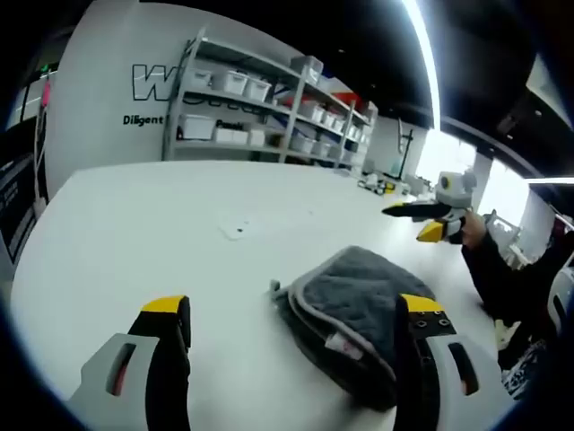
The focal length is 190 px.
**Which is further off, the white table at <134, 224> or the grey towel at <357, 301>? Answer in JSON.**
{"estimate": "white table"}

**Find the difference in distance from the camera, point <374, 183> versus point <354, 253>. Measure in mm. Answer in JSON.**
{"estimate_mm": 856}

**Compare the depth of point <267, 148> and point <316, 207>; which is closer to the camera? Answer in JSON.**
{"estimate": "point <316, 207>"}

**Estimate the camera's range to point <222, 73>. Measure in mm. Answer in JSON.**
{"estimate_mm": 1477}

